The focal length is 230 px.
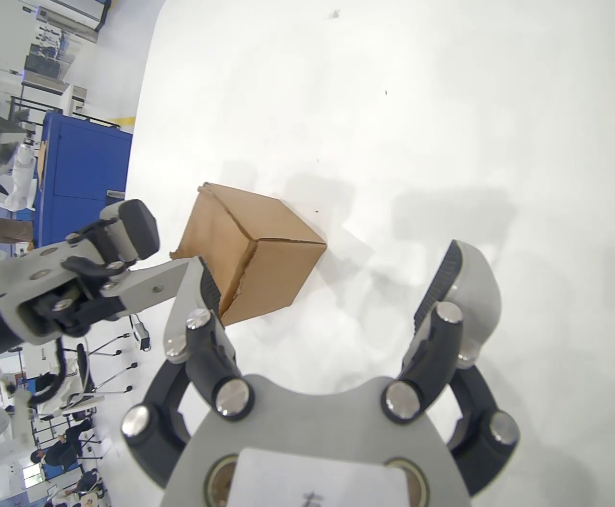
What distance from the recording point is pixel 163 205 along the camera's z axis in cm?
39.6

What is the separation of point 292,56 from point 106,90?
15.487 feet

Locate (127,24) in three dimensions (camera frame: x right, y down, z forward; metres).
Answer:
(-2.666, -3.098, 2.938)

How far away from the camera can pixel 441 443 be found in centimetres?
4.9

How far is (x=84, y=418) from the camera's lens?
350.5 centimetres

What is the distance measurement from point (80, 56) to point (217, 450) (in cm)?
669.6

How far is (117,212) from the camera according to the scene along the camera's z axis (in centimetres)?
20.1

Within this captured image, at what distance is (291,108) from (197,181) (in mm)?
183

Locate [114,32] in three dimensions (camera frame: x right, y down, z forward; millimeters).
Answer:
(-3146, -3289, 3227)

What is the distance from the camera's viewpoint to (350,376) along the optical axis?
0.190 meters

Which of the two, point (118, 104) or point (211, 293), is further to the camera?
point (118, 104)

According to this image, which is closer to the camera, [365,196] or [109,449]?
[365,196]

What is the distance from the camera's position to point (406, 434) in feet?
0.167

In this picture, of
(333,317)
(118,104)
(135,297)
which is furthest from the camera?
(118,104)

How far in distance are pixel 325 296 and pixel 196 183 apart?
26.0cm

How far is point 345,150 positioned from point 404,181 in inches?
2.33

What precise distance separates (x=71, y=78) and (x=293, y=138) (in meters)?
6.630

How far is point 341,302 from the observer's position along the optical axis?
0.196 metres

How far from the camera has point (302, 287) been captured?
0.220 metres

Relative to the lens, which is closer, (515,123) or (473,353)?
(473,353)

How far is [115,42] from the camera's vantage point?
123.94 inches

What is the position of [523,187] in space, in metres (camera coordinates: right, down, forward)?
(0.124, -0.031, 0.131)

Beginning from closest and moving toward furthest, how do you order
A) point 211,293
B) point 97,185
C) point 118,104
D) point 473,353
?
point 473,353 → point 211,293 → point 97,185 → point 118,104
